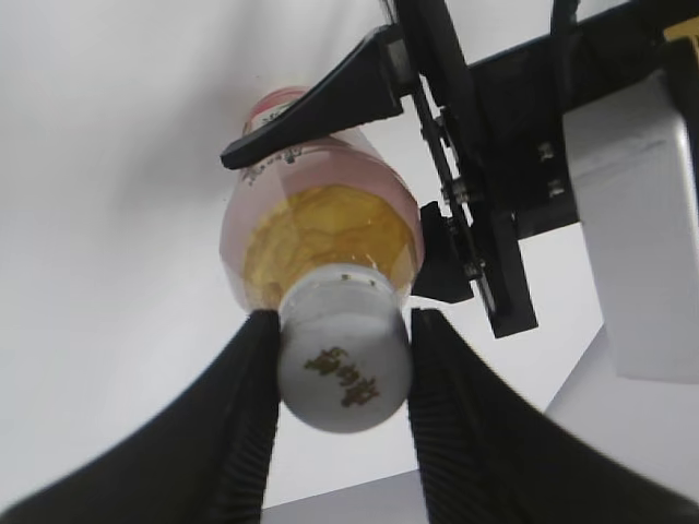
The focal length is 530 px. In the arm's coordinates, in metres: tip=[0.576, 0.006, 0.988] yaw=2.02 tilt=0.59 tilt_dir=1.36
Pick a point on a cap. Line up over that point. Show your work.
Cap: at (344, 354)
Where the gripper would land: (346, 354)
Error right in the image ≈ -0.005 m
Error up in the image ≈ 0.012 m
Image right, in the arm's axes = (cos(yaw), sin(yaw)) = (cos(2.02), sin(2.02)) = (-0.434, 0.901)
Image up, in the arm's axes = (-sin(yaw), cos(yaw)) = (-0.901, -0.434)
Move = error right × image right + error up × image up = -0.005 × (-0.434, 0.901) + 0.012 × (-0.901, -0.434) = (-0.009, -0.010) m
Target = tip + move = (0.576, 0.006) + (-0.009, -0.010) = (0.567, -0.004) m
Distance to move = √((-0.009)² + (-0.010)²) = 0.013 m
Lined up to begin with (within 0.02 m)? 0.013 < 0.02, so yes
